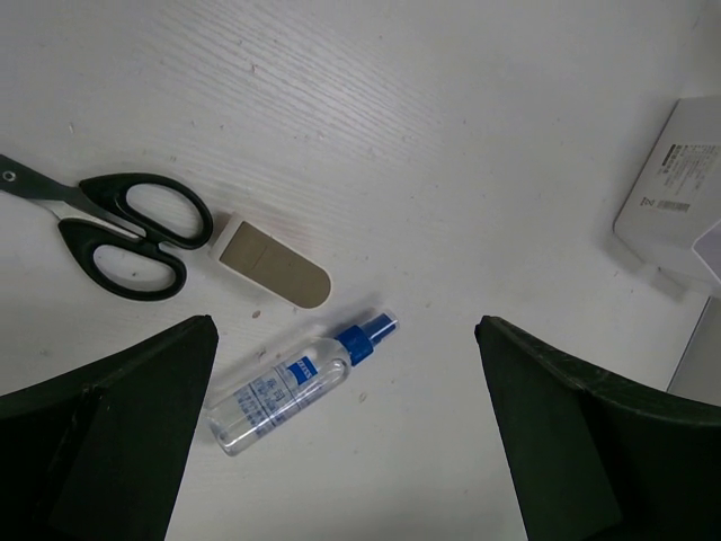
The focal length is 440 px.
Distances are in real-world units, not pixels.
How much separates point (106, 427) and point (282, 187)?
0.184m

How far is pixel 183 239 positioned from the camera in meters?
0.226

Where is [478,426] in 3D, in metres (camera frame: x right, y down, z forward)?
(0.104, 0.136, 0.399)

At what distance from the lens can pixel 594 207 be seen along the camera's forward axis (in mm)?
392

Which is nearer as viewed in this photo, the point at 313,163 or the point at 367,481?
the point at 313,163

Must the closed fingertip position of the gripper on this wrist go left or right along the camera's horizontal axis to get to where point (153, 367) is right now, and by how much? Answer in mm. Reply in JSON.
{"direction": "left", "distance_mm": 45}

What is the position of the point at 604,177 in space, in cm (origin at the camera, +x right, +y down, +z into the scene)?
(21.3, -8.8, 38.7)

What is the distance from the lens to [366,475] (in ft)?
1.142

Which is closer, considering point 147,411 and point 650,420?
point 650,420

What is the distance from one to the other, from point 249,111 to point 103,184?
0.080m

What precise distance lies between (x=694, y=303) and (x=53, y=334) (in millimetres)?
650

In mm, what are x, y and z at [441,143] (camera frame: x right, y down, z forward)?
(52, -89, 295)

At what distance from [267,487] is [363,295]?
0.150 metres

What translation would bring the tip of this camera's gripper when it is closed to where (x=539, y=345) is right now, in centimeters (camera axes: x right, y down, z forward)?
(5.1, 0.1, -3.8)

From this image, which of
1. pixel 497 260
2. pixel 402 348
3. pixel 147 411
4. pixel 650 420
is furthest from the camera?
pixel 497 260

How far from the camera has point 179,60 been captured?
0.688 feet

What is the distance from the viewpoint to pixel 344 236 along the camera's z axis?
279 millimetres

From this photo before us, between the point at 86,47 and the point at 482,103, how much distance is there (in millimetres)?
233

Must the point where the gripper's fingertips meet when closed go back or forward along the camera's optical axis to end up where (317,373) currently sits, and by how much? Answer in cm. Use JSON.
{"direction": "forward", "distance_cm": 11.5}

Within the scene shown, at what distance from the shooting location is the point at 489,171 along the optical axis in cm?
32.2

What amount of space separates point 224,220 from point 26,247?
9.1cm

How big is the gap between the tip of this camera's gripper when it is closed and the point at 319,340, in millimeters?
137

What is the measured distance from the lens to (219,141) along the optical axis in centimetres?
22.8

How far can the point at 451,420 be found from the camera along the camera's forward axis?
1.242 feet

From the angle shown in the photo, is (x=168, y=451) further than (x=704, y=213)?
No

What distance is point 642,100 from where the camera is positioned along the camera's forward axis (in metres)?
0.383

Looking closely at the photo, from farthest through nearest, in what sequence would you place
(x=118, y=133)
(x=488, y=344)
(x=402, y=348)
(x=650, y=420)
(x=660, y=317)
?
1. (x=660, y=317)
2. (x=402, y=348)
3. (x=118, y=133)
4. (x=488, y=344)
5. (x=650, y=420)
